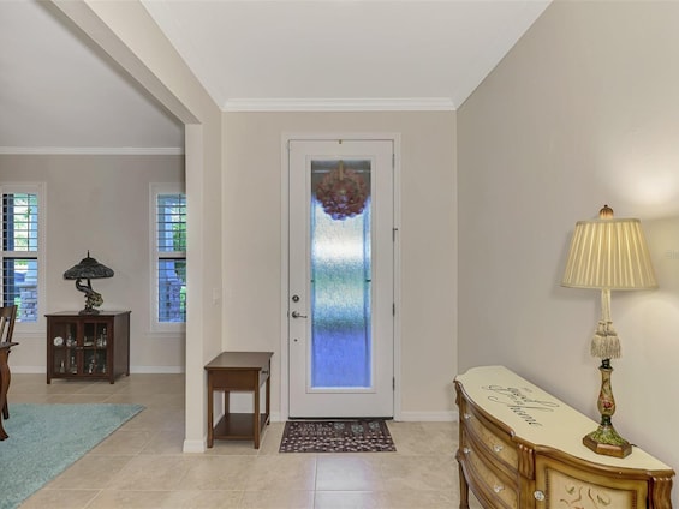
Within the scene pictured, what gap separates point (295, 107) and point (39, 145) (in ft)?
11.3

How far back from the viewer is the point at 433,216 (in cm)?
368

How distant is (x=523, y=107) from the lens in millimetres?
2514

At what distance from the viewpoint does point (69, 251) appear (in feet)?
16.6

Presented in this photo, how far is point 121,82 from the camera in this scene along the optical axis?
3.17 meters

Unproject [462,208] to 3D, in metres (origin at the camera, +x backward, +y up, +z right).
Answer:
(-3.55, 0.38, 1.00)

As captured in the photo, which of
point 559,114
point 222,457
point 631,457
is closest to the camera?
point 631,457

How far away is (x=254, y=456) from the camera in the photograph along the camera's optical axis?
2992 mm

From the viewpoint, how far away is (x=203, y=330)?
3.12 metres

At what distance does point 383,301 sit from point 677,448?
2353 millimetres

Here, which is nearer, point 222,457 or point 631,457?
point 631,457

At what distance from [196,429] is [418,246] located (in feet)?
7.39

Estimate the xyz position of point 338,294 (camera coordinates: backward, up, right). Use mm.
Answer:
(-3670, -344, -12)

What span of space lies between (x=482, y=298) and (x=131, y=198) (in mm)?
4176

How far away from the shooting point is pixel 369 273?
368 centimetres

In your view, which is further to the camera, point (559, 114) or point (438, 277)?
point (438, 277)

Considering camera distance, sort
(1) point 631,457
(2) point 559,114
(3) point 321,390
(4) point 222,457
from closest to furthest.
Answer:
(1) point 631,457
(2) point 559,114
(4) point 222,457
(3) point 321,390

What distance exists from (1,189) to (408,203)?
16.0 feet

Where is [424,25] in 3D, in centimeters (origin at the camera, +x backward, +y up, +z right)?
(-250, 132, 49)

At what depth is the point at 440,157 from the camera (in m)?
3.68

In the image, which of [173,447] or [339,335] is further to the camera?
[339,335]

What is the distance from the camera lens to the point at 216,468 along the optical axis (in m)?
2.82

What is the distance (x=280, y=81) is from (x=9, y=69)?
6.23 ft
